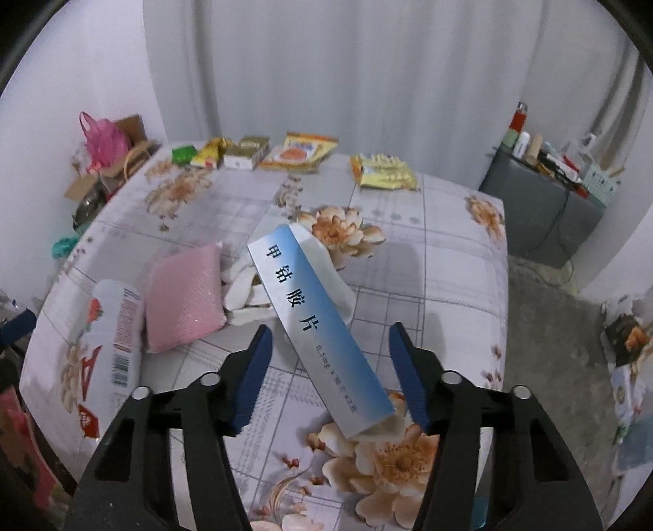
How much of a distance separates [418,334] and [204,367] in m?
0.19

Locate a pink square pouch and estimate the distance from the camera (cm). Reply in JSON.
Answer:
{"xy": [184, 298], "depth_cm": 19.4}

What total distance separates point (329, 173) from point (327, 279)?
0.678 ft

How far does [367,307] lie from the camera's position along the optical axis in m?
0.23

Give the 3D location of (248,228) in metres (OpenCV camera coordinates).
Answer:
(-0.101, -0.048, 0.286)

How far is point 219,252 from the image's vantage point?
241 mm

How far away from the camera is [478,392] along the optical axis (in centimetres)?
6.4

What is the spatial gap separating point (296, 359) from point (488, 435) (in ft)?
0.61

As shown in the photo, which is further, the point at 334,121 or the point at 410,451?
the point at 334,121

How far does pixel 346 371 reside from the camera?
0.12 metres

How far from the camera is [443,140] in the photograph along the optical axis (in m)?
0.75

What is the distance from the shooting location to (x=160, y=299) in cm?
19.3

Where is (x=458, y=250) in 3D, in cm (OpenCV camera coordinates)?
(14.7, -2.1, 27.2)

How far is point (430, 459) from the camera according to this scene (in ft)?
0.47

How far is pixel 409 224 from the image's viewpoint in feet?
0.97

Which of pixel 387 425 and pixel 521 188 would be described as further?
pixel 521 188

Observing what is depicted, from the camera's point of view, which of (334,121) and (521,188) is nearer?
(521,188)

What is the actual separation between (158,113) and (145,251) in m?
0.95

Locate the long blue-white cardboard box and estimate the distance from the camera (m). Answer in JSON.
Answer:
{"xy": [314, 323], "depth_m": 0.133}
